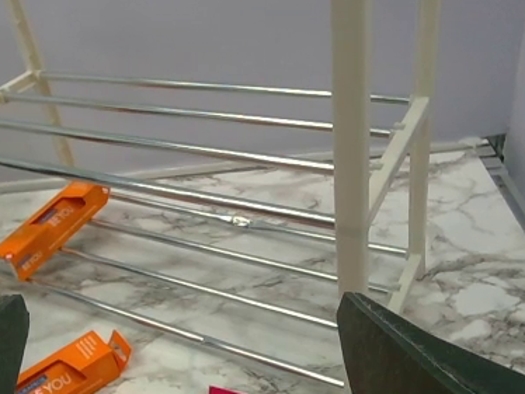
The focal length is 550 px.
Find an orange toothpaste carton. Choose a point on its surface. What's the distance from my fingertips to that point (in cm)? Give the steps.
Where the fingertips would meet: at (179, 307), depth ≈ 14.9 cm
Orange toothpaste carton: at (40, 237), depth ≈ 62.4 cm
Forward = object depth - fingertip depth = 62.4 - 14.9 = 47.5 cm
Right of the fingertips ≈ -17.7 cm
Down from the fingertips ≈ -1.6 cm
Straight-line distance = sqrt(forward^2 + right^2 + down^2) = sqrt(47.5^2 + (-17.7)^2 + (-1.6)^2) = 50.7 cm
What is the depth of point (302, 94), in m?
0.502
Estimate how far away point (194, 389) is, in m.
0.493
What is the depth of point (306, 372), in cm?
47.4
